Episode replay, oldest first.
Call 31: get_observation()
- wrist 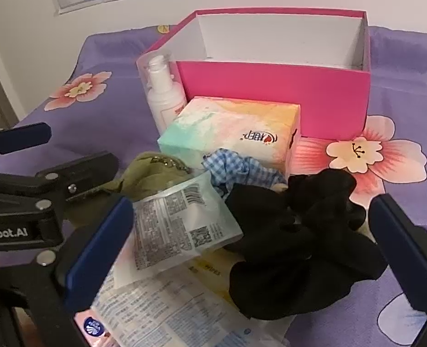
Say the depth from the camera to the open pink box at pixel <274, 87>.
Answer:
276 mm
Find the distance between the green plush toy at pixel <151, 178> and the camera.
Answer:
231 mm
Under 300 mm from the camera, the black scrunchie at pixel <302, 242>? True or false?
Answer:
True
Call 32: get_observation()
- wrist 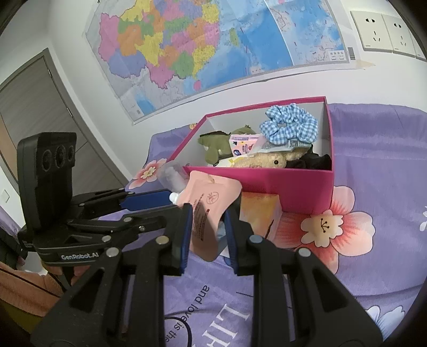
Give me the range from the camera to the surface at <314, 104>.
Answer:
226 mm
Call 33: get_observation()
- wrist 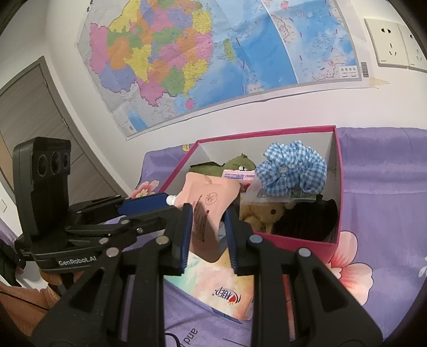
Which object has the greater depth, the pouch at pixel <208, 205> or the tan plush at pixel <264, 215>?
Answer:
The tan plush
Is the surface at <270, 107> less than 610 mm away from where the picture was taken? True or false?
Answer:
True
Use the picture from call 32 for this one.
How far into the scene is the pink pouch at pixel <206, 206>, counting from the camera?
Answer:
121 mm
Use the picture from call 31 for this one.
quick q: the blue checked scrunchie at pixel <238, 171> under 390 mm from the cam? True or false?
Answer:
True
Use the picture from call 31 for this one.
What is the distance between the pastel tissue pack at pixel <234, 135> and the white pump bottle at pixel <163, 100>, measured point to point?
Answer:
98 mm
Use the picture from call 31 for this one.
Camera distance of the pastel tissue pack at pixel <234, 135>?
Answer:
256 mm
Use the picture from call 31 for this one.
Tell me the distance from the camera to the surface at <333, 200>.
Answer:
156 mm
